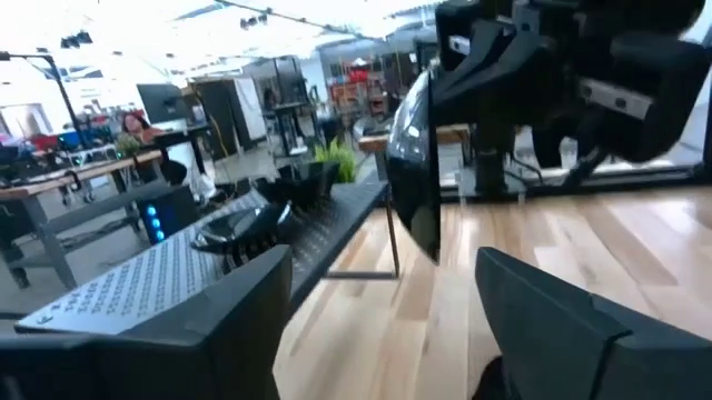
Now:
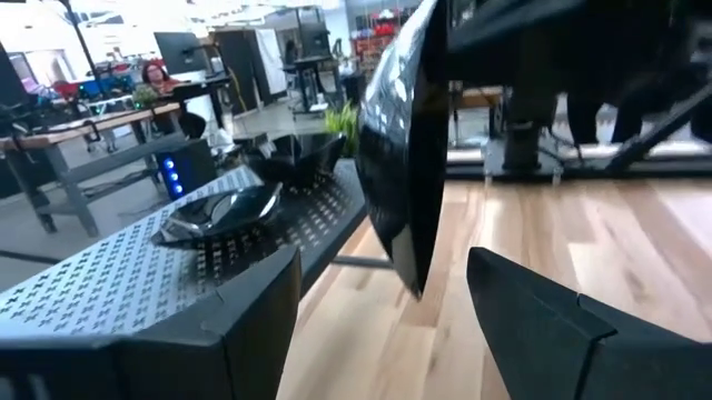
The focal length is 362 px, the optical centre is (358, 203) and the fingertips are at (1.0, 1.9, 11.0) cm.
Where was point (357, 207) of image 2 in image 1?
[352, 220]
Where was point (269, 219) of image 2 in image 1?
[279, 234]
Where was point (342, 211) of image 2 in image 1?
[337, 227]
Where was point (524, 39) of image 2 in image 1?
[481, 93]
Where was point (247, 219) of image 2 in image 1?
[268, 225]
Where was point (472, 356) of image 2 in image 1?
[458, 337]
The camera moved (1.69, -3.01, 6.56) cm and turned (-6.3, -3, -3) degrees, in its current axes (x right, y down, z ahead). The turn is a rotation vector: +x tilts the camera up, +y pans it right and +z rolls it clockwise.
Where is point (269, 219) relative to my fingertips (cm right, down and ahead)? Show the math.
In image 1: (279, 234)
Lens distortion: small
With the camera's turn undone = (279, 234) rotated by (6.3, 3, 3) degrees = (298, 190)
Shift in x = 298 - 269 = 29 px
Pixels from centre = 298 - 358 = -60 px
Depth = (focal length * move right - pixels from centre * move ahead) / shift = (362 * 1.69 - (-60) * 6.56) / 29 = (611.78 - (-393.6)) / 29 = 1005.38 / 29 = 34.7 cm
Right of the camera = (x - centre x) * depth / focal length = (269 - 358) * 34.7 / 362 = -8.5 cm
Down from the camera = (y - centre y) * depth / focal length = (219 - 203) * 34.7 / 362 = 1.5 cm
Offset = (right, down, depth) - fingertips = (-8.5, 1.5, 34.7) - (1.0, 1.9, 11.0) = (-9.5, -0.4, 23.7) cm
Between the fingers? no
